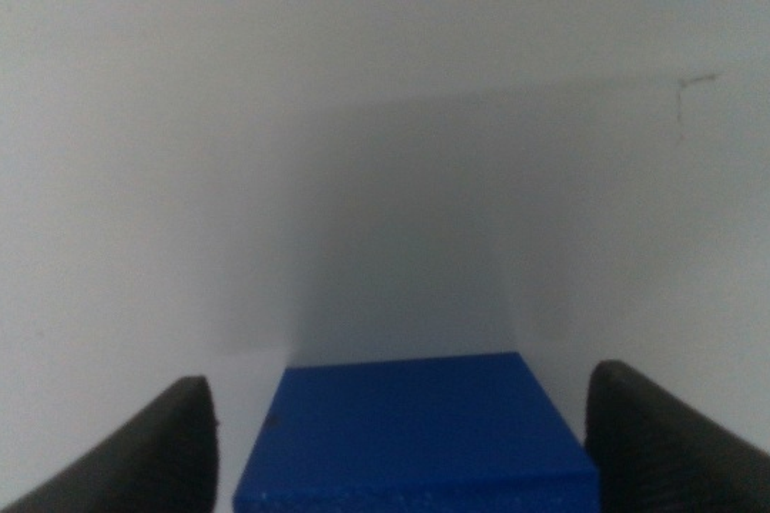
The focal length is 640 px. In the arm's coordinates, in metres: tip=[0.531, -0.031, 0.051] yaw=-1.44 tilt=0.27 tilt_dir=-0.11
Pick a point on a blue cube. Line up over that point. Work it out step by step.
Blue cube: pixel (414, 433)
Going straight down, the gripper lands at: (403, 414)
Gap right in the image ≈ 0.002 m
Gap up in the image ≈ -0.003 m
Image right, in the arm's axes = (cos(yaw), sin(yaw)) = (cos(-1.44), sin(-1.44)) = (0.130, -0.991)
Image up, in the arm's axes = (-sin(yaw), cos(yaw)) = (0.991, 0.130)
Move = gap right × image right + gap up × image up = 0.002 × (0.130, -0.991) + (-0.003) × (0.991, 0.130) = (-0.003, -0.002) m
New position = tip + move = (0.531, -0.031) + (-0.003, -0.002) = (0.528, -0.033) m
Length of the move = √((-0.003)² + (-0.002)²) = 0.004 m
Lined up to begin with (within 0.02 m)? 0.004 < 0.02, so yes
